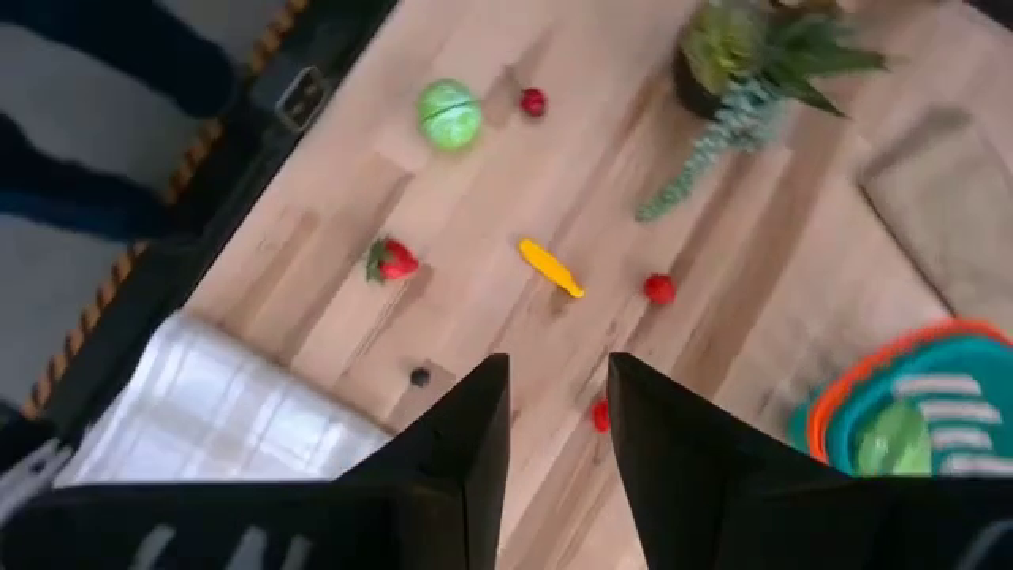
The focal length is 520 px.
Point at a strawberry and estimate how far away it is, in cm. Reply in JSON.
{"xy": [391, 263], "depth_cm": 38.6}
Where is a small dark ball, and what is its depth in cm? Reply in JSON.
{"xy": [420, 374], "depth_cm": 40.1}
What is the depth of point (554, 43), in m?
0.441
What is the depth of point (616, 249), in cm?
43.0
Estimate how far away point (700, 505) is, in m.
0.065
